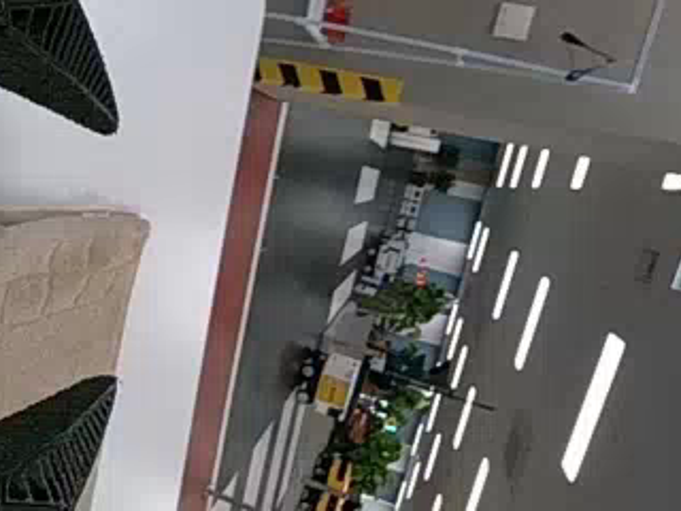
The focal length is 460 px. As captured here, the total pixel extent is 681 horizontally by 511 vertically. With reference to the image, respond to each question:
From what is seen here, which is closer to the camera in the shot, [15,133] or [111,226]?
[15,133]

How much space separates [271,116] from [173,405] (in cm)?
250.7

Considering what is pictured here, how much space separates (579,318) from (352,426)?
817.0cm

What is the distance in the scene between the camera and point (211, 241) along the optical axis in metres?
0.535

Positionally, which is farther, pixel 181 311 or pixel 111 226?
pixel 181 311

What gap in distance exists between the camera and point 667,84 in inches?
68.33

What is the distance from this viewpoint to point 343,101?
2.215m

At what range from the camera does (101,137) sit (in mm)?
325

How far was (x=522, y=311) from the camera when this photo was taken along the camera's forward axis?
22.827ft

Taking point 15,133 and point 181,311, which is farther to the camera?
point 181,311

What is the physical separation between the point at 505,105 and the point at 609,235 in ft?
10.897

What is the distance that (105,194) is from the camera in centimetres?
34.2

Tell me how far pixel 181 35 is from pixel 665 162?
2415 mm

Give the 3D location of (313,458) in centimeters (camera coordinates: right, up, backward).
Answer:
(-53.3, -394.2, -890.7)

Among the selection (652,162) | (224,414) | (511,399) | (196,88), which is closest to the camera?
(196,88)

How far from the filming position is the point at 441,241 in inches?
620.83

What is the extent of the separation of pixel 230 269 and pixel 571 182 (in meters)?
5.180

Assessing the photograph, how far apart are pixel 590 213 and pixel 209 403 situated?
175.52 inches

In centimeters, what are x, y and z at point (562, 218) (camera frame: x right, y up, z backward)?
(286.8, 48.4, -621.8)

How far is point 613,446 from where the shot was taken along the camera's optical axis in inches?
134.67

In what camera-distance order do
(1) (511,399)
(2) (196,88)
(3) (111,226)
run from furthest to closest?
1. (1) (511,399)
2. (2) (196,88)
3. (3) (111,226)

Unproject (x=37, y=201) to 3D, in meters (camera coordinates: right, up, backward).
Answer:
(-0.196, 0.035, -0.281)

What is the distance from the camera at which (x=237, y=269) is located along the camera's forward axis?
2.944 m
